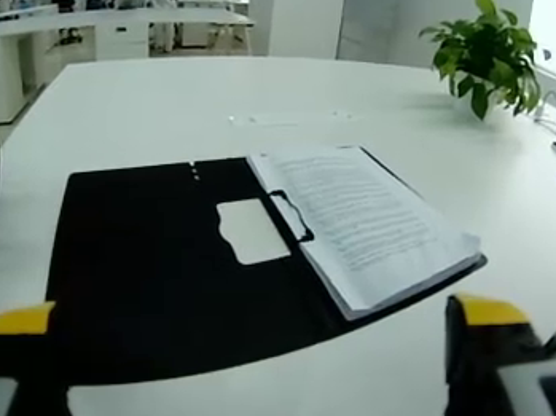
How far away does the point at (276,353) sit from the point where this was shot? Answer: About 26.5 cm
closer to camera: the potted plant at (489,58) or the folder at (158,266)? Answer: The folder
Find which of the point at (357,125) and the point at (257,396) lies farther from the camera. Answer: The point at (357,125)
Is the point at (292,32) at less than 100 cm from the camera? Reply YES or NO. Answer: NO
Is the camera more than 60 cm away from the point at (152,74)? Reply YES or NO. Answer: YES
